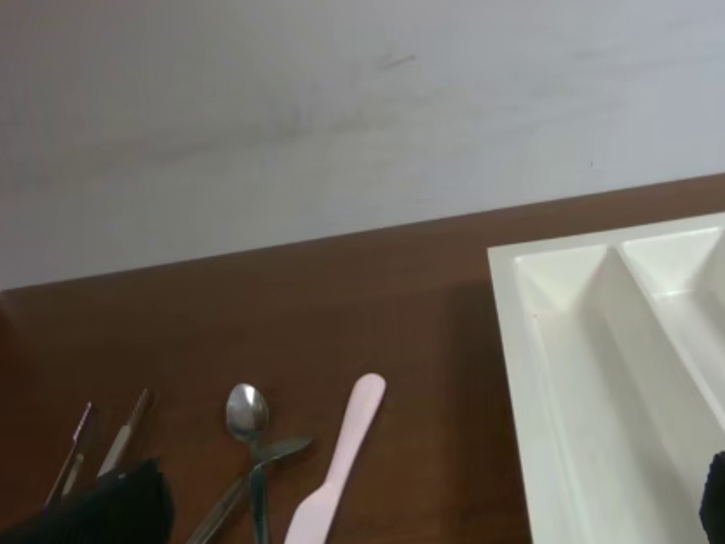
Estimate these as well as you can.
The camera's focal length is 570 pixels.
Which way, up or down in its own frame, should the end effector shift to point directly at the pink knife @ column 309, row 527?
You'd move down.
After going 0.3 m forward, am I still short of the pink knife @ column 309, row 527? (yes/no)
No.
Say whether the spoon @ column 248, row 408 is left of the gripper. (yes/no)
Yes.
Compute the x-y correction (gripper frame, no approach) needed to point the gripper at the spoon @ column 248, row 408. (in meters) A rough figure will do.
Shift 0.13 m left and 0.16 m down.
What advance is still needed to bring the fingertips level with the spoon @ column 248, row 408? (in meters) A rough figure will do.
0.22 m or so.
